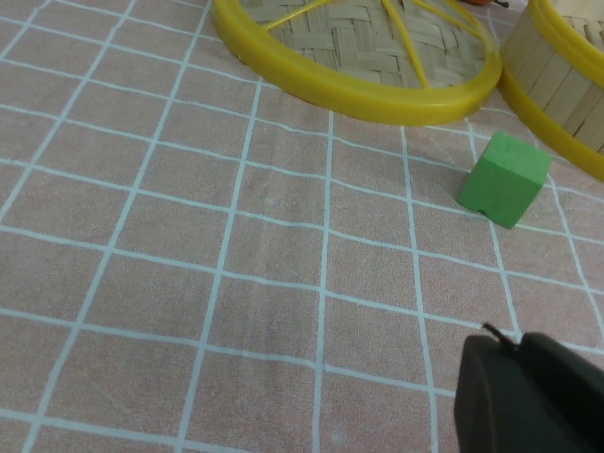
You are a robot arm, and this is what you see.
What is the depth value of point [313, 28]?
(1) 0.38 m
(2) 0.20 m

1

Distance, point [560, 323] to point [576, 365]?
(1) 0.20 m
(2) 0.34 m
(3) 0.12 m

1

How far is the green cube at [503, 178] from me, looking through this camera?
(1) 0.66 m
(2) 0.31 m
(3) 0.45 m
(4) 0.22 m

2

How far from the camera would you say point [560, 323] is?
(1) 1.39 m
(2) 0.29 m
(3) 0.49 m
(4) 0.82 m

2

I'd like the distance from the camera to point [576, 365].
(1) 0.21 m
(2) 0.10 m

2

For this image, determine the depth of point [465, 406].
(1) 0.11 m
(2) 0.01 m
(3) 0.03 m
(4) 0.05 m

1

How much distance separates the camera from point [8, 117]?
(1) 0.29 m
(2) 0.14 m

1

